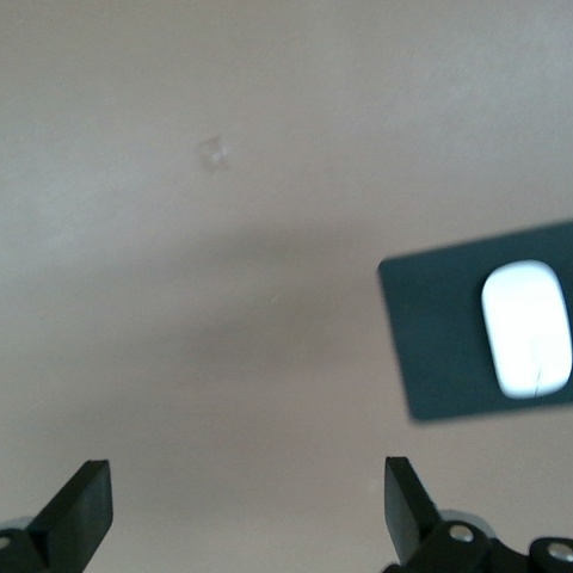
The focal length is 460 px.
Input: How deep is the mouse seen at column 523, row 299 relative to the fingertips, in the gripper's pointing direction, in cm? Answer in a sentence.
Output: Measured along the approach axis, the fingertips are short of the mouse seen at column 523, row 299 by 20.7 cm.
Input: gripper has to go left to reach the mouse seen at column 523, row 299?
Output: Nope.
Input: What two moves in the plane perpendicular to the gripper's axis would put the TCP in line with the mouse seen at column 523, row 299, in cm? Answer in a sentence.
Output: The alignment correction needed for the mouse seen at column 523, row 299 in gripper coordinates is 20.4 cm right and 3.8 cm up.
